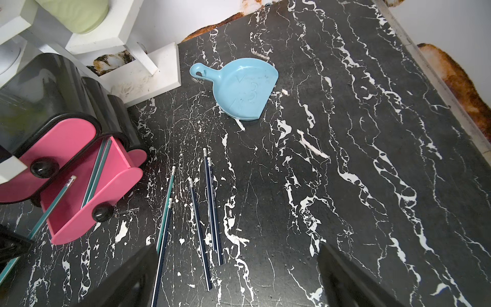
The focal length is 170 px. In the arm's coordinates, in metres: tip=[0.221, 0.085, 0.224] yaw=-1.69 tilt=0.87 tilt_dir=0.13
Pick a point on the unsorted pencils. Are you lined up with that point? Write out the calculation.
Unsorted pencils: at (210, 207)
Where the gripper would land if lowered straight down: (274, 237)
Offset right in the picture: about -0.116 m
Offset up in the picture: about 0.045 m
Picture right, in the arm's axes = (cos(yaw), sin(yaw)) = (cos(-1.69), sin(-1.69)) = (-0.119, -0.993)
Picture up, in the arm's axes = (-sin(yaw), cos(yaw)) = (0.993, -0.119)
Move = offset right * picture right + offset up * picture up = -0.116 * (-0.119, -0.993) + 0.045 * (0.993, -0.119) = (0.058, 0.110) m
Target = tip + move = (0.221, 0.085) + (0.058, 0.110) = (0.279, 0.195) m
Length of the move = sqrt(0.058^2 + 0.110^2) = 0.124 m
Lined up (within 0.02 m)? 0.124 >= 0.02, so no
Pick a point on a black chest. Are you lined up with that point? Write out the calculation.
Black chest: at (40, 87)
Where the gripper would land if lowered straight down: (274, 237)
Offset right in the picture: about -0.343 m
Offset up in the picture: about 0.207 m
Picture right, in the arm's axes = (cos(yaw), sin(yaw)) = (cos(-1.69), sin(-1.69)) = (-0.119, -0.993)
Picture up, in the arm's axes = (-sin(yaw), cos(yaw)) = (0.993, -0.119)
Move = offset right * picture right + offset up * picture up = -0.343 * (-0.119, -0.993) + 0.207 * (0.993, -0.119) = (0.246, 0.316) m
Target = tip + move = (0.221, 0.085) + (0.246, 0.316) = (0.467, 0.401) m
Length of the move = sqrt(0.246^2 + 0.316^2) = 0.400 m
Lined up (within 0.02 m)? 0.400 >= 0.02, so no
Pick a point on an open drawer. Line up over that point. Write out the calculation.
Open drawer: at (116, 164)
Where the gripper would land if lowered straight down: (274, 237)
Offset right in the picture: about -0.277 m
Offset up in the picture: about 0.113 m
Picture right, in the arm's axes = (cos(yaw), sin(yaw)) = (cos(-1.69), sin(-1.69)) = (-0.119, -0.993)
Picture up, in the arm's axes = (-sin(yaw), cos(yaw)) = (0.993, -0.119)
Move = offset right * picture right + offset up * picture up = -0.277 * (-0.119, -0.993) + 0.113 * (0.993, -0.119) = (0.145, 0.262) m
Target = tip + move = (0.221, 0.085) + (0.145, 0.262) = (0.366, 0.347) m
Length of the move = sqrt(0.145^2 + 0.262^2) = 0.299 m
Already lined up (within 0.02 m)? 0.299 >= 0.02, so no
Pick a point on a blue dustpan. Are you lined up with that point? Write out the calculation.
Blue dustpan: at (239, 87)
Where the gripper would land if lowered straight down: (274, 237)
Offset right in the picture: about -0.061 m
Offset up in the picture: about 0.297 m
Picture right, in the arm's axes = (cos(yaw), sin(yaw)) = (cos(-1.69), sin(-1.69)) = (-0.119, -0.993)
Picture up, in the arm's axes = (-sin(yaw), cos(yaw)) = (0.993, -0.119)
Move = offset right * picture right + offset up * picture up = -0.061 * (-0.119, -0.993) + 0.297 * (0.993, -0.119) = (0.302, 0.025) m
Target = tip + move = (0.221, 0.085) + (0.302, 0.025) = (0.523, 0.110) m
Length of the move = sqrt(0.302^2 + 0.025^2) = 0.303 m
Lined up (within 0.02 m)? 0.303 >= 0.02, so no
